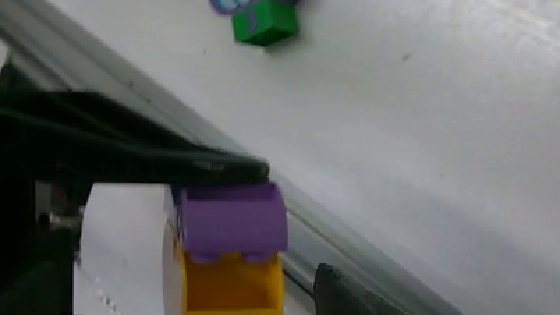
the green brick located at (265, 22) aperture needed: 42 millimetres
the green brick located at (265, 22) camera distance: 349 millimetres
